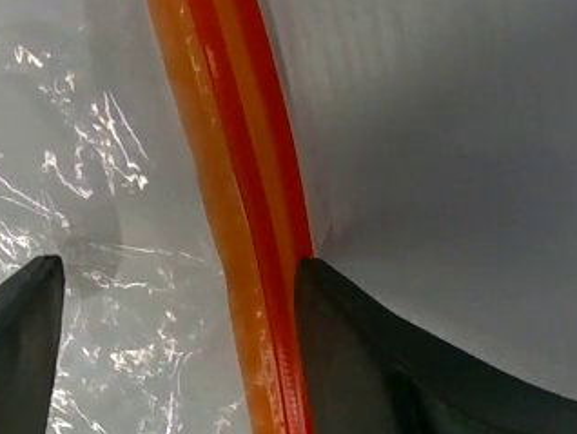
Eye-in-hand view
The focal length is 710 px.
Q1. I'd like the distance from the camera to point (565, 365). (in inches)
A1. About 5.5 in

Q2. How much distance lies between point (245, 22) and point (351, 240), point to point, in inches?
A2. About 1.9 in

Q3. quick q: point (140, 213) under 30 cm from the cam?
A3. Yep

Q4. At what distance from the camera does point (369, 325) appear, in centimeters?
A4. About 10.6 cm

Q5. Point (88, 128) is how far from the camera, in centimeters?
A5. About 16.7 cm

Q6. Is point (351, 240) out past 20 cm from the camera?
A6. Nope

